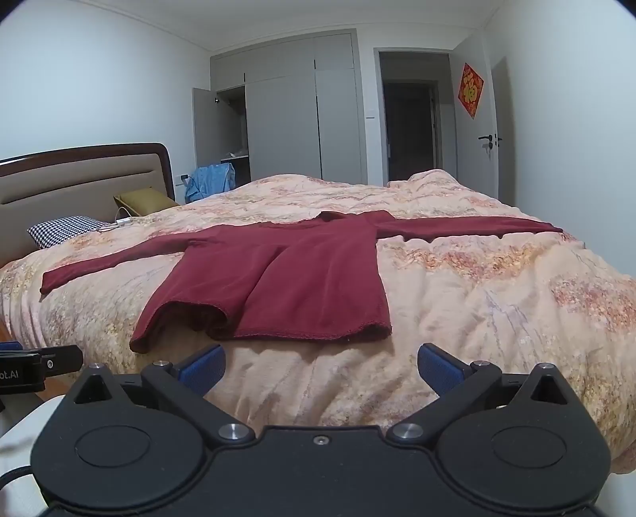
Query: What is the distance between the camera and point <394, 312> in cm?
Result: 30.6
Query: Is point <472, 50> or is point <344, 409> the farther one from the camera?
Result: point <472, 50>
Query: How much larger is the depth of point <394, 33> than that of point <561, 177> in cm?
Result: 84.0
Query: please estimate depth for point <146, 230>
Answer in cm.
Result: 90.3
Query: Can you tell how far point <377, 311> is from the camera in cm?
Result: 28.8
